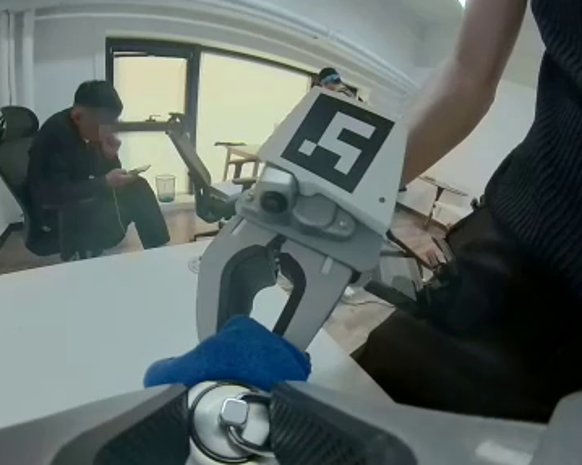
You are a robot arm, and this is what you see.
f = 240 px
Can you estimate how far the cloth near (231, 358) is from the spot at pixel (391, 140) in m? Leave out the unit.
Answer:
0.144
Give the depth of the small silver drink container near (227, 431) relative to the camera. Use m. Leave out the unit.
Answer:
0.090
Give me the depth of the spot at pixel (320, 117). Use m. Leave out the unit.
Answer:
0.148
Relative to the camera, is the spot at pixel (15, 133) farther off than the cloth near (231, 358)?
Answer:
Yes
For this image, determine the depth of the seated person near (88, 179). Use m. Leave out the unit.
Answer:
0.805
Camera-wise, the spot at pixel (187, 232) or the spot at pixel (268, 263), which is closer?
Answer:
spot at pixel (268, 263)
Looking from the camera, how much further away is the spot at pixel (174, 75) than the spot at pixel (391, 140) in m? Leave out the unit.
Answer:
1.884
